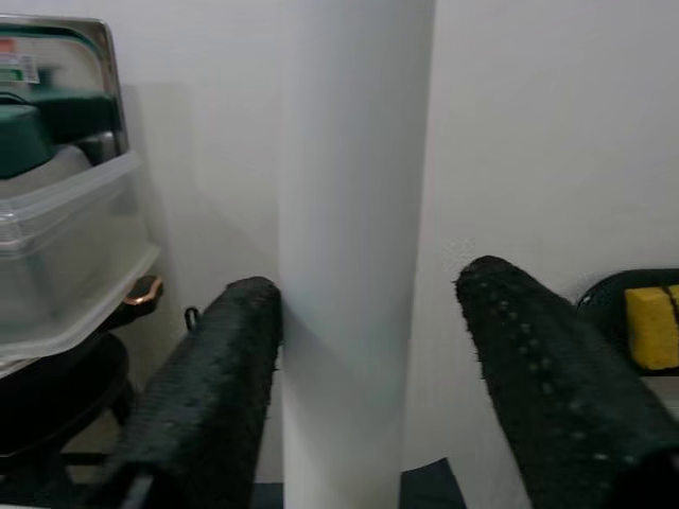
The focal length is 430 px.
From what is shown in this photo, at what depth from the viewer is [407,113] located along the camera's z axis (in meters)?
0.085

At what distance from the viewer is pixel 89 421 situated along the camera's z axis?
0.506 m

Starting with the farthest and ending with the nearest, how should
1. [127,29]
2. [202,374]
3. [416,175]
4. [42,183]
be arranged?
1. [127,29]
2. [42,183]
3. [416,175]
4. [202,374]

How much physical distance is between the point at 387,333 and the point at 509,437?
3.2 centimetres

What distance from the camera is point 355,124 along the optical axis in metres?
0.082

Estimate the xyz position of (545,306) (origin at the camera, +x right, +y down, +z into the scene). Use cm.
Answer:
(3.4, 0.9, 7.3)

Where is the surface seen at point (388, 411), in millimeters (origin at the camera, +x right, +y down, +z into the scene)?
(10, 37, 100)

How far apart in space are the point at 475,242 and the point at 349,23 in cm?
66.1

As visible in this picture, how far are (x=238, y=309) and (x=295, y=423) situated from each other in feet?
0.126

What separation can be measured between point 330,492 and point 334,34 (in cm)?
10.1

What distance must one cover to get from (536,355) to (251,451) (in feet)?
0.155

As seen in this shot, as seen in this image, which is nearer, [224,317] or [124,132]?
[224,317]

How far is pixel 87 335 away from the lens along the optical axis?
1.414 feet

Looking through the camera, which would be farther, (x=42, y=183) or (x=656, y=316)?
(x=656, y=316)

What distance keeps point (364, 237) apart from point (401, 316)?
0.021 m

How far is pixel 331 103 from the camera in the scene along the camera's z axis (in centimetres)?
8.2

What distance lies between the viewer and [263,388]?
0.079 m

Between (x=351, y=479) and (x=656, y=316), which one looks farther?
(x=656, y=316)

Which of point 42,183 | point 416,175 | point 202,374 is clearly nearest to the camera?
point 202,374

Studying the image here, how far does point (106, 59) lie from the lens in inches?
21.74

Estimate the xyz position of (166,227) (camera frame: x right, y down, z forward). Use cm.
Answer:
(-28.9, -4.0, 68.7)

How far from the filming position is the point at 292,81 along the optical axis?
0.085m

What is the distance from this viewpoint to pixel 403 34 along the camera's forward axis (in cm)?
8.0
